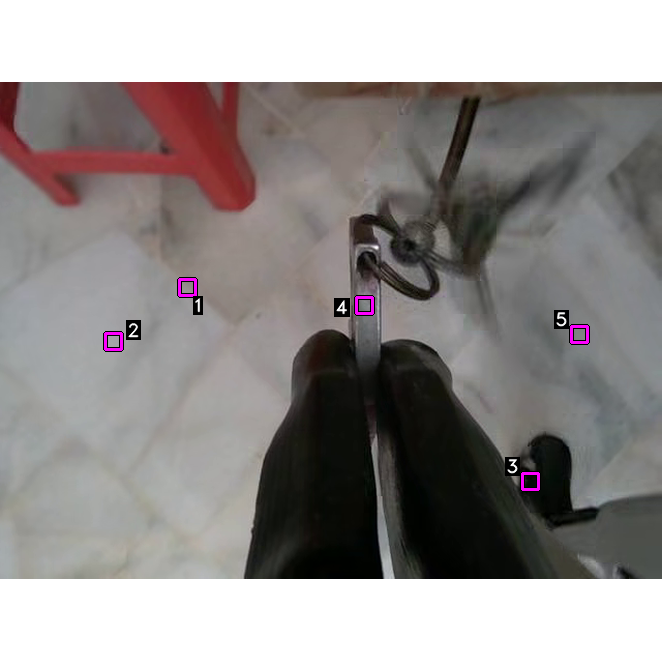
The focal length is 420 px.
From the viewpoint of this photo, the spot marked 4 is 86 mm away.
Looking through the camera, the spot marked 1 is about 665 mm away.
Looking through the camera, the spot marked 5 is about 650 mm away.
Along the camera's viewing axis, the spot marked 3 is 630 mm out.
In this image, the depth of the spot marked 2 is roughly 660 mm.
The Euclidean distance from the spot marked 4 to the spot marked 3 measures 659 mm.
